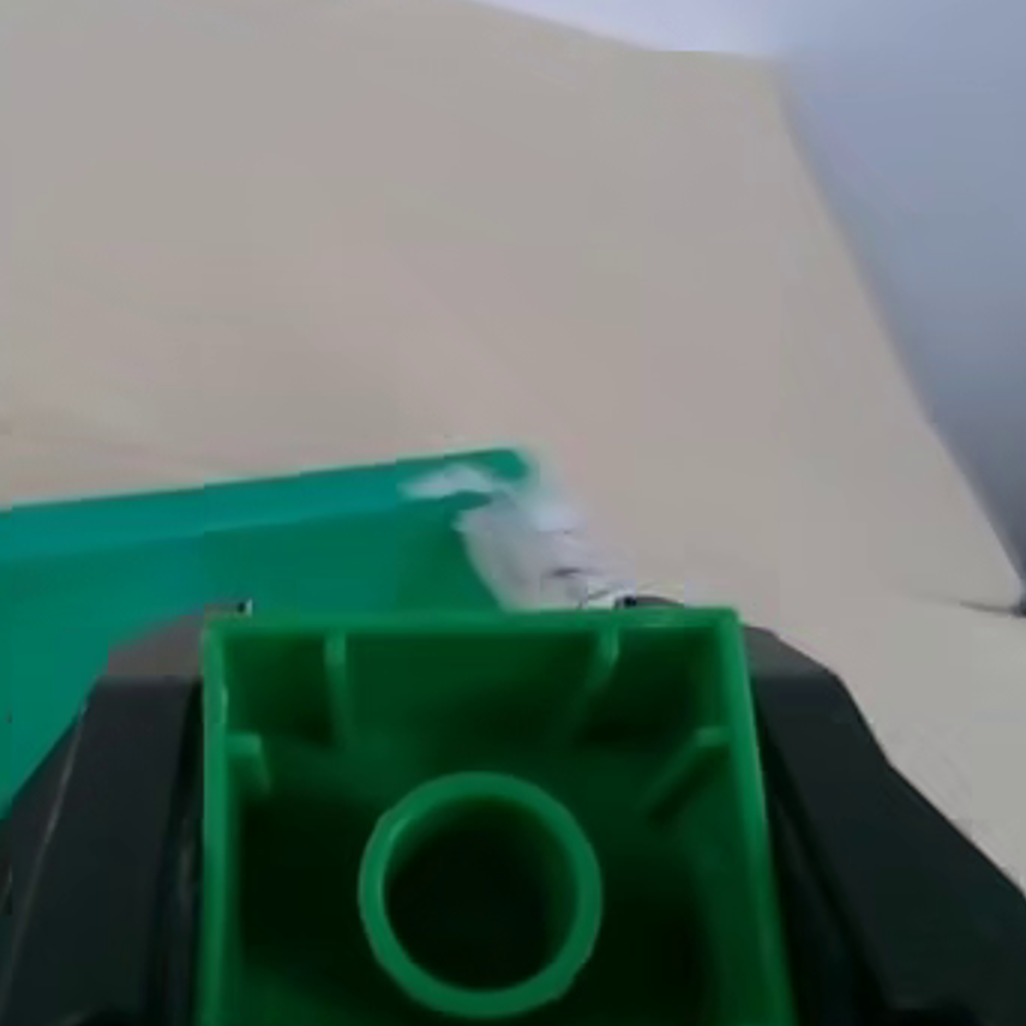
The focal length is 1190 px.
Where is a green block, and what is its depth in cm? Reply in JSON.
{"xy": [493, 985], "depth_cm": 7.1}
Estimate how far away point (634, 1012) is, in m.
0.069
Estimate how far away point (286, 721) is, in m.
0.073
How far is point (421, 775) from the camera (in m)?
0.074
